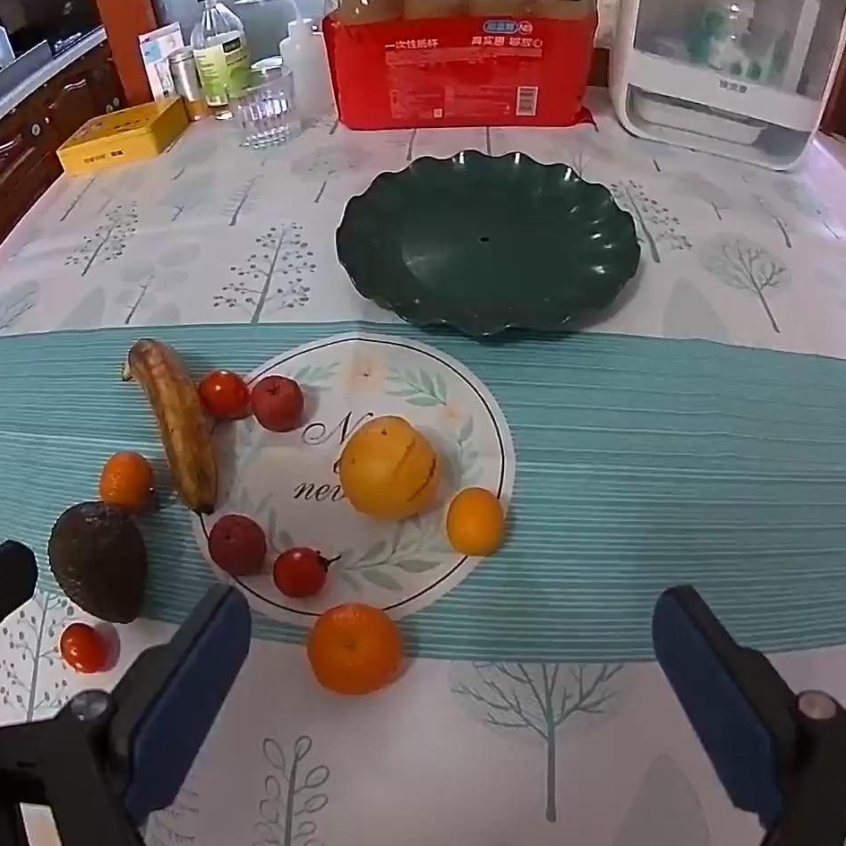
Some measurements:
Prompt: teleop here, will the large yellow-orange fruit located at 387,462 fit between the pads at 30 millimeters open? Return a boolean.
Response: false

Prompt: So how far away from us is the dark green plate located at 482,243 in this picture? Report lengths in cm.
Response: 42.6 centimeters or so.

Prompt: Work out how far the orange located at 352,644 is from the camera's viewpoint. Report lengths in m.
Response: Roughly 0.238 meters.

